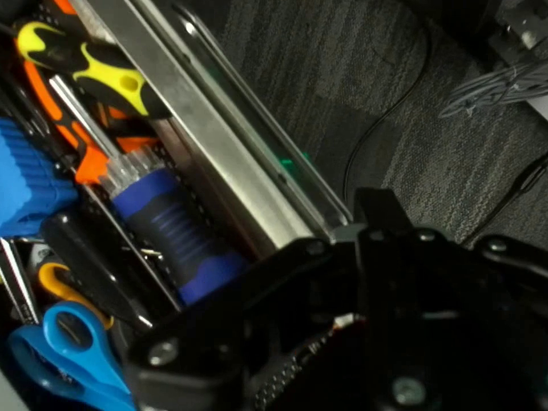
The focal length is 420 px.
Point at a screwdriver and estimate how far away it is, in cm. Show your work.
Pixel: (140, 184)
Edges: (113, 203), (161, 162)
Size in pixels = √((161 - 113)² + (203 - 162)²) = 63 px
True size ≈ 3.3 cm
Depth = focal length × true size / size in pixels = 420 × 3.3 / 63 = 22.0 cm
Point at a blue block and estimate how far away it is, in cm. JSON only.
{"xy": [16, 193], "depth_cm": 24.0}
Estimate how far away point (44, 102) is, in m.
0.245
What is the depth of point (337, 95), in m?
0.995
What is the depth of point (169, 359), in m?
0.086
